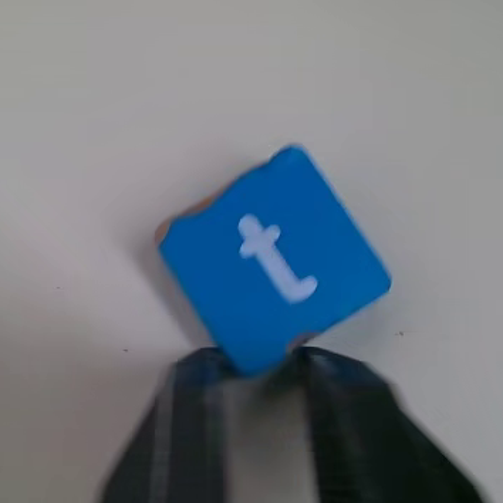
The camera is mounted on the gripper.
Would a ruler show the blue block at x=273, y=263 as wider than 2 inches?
No
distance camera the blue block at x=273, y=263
About 3.7 inches from the camera.
